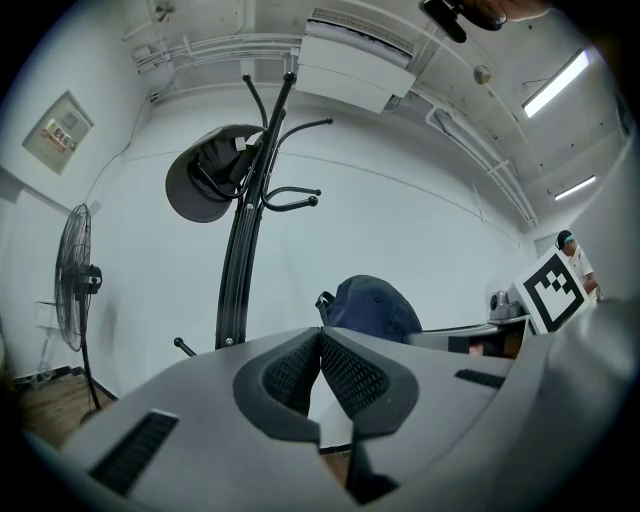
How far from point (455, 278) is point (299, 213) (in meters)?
1.554

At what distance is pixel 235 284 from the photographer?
248 mm

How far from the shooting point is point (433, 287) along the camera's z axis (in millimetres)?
1067

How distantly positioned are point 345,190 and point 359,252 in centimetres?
49.4

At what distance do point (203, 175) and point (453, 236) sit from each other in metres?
1.998

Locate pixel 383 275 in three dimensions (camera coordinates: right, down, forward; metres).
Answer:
(0.443, 0.148, 0.982)

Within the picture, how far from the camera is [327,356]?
9.5 centimetres

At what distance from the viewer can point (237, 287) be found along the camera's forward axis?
0.250 metres

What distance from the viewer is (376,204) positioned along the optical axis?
113.3 cm

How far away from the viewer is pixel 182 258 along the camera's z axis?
730 millimetres

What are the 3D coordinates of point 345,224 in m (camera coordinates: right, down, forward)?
(0.182, -0.202, 1.012)

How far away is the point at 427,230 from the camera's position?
3.985 feet

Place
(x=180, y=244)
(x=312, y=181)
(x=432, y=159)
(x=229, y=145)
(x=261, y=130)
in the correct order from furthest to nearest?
1. (x=432, y=159)
2. (x=312, y=181)
3. (x=180, y=244)
4. (x=261, y=130)
5. (x=229, y=145)

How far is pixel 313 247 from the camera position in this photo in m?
0.912

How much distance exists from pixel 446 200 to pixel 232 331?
7.320 feet

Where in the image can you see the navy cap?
(372, 309)

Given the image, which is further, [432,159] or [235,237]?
[432,159]

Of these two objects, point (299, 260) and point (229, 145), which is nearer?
point (229, 145)
